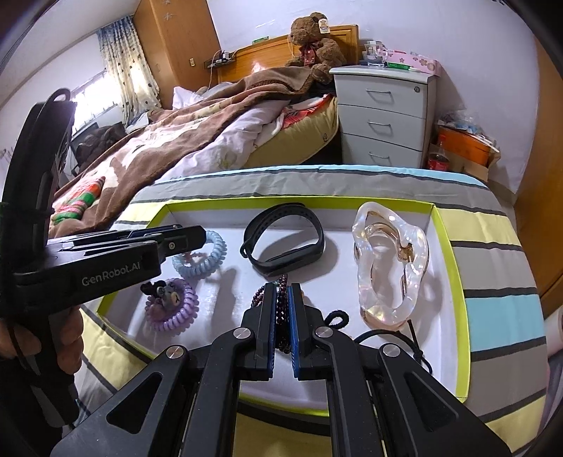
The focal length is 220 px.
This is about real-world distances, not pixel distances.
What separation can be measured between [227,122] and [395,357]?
738 millimetres

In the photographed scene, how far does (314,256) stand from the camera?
0.160 m

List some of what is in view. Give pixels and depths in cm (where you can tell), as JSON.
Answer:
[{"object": "light-blue coil tie", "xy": [211, 258]}, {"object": "black cord", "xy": [387, 334]}, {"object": "dark purple bead bracelet", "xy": [282, 316]}, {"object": "purple coil tie", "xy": [172, 308]}, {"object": "black wristband", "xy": [282, 239], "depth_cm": 19.4}]

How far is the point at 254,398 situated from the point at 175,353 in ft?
0.174

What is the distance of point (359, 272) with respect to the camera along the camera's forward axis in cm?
11.9

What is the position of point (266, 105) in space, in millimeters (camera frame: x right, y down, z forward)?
(-51, -493, 709)

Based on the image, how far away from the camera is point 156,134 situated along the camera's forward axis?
3.216 feet

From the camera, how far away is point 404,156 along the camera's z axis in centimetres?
74.4

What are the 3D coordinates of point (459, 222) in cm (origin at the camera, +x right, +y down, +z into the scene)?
(18.0, -1.4, 16.3)

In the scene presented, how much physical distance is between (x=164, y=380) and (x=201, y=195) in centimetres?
26.3

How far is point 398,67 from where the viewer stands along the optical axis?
2.093 feet

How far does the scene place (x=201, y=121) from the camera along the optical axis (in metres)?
0.878

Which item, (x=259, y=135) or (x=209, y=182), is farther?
(x=259, y=135)

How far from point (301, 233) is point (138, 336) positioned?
17.8 centimetres

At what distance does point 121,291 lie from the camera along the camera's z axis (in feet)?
0.548

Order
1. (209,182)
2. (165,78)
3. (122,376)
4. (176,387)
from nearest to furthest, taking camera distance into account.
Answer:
(176,387) < (122,376) < (209,182) < (165,78)

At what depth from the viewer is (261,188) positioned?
0.258 metres

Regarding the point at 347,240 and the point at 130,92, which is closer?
the point at 347,240
